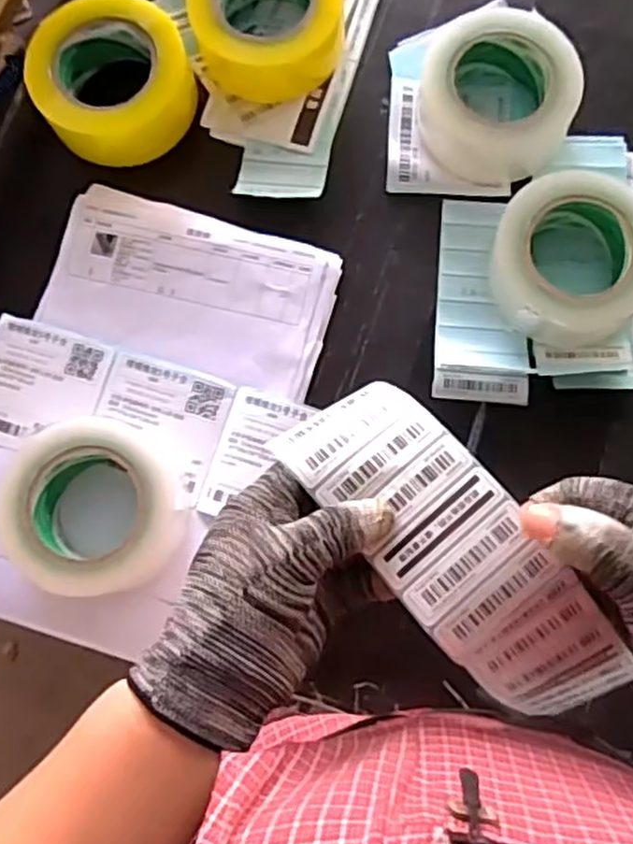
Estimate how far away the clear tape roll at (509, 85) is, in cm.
58.3
